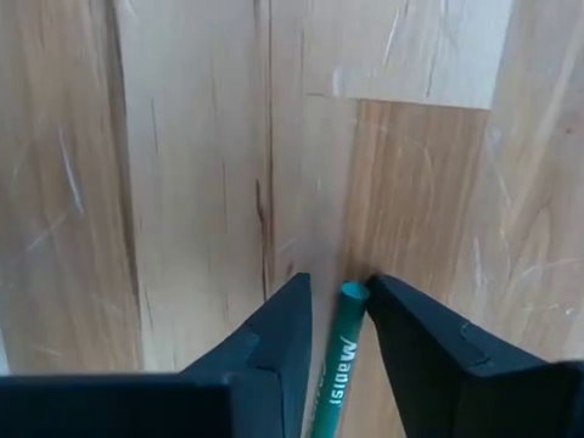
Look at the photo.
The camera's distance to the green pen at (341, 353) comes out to 4.2 inches.
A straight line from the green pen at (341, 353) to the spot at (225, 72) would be 3.0 inches long.
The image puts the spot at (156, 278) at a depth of 4.1 inches.
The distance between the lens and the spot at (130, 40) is 3.3 inches.
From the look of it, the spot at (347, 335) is 4.1 inches from the camera.
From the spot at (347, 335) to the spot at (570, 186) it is 2.6 inches.
